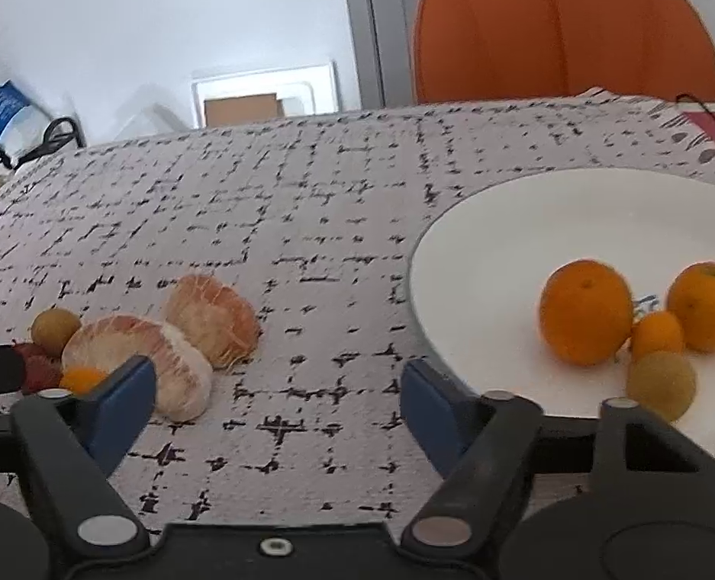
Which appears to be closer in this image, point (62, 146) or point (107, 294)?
point (107, 294)

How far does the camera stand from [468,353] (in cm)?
21.5

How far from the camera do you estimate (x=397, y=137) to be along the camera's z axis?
46.0 centimetres

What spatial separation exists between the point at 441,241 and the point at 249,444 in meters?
0.123

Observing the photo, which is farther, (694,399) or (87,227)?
(87,227)

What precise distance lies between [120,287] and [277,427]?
0.151 m

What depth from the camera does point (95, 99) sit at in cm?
175.6

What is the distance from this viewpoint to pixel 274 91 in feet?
5.579

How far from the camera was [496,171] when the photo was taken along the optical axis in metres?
0.389

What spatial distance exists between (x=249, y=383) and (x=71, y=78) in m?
1.906

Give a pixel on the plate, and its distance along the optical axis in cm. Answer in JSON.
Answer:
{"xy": [505, 224], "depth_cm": 28.3}

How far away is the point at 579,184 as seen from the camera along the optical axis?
0.294 meters

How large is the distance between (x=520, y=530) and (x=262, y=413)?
0.180 m

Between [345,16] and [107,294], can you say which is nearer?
[107,294]

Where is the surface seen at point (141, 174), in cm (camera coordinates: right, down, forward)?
(-19.2, -10.2, 47.5)

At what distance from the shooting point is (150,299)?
0.305m

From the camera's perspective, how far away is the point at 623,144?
1.344 ft

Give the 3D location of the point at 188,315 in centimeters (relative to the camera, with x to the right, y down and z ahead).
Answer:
(-8.2, 1.3, 27.1)
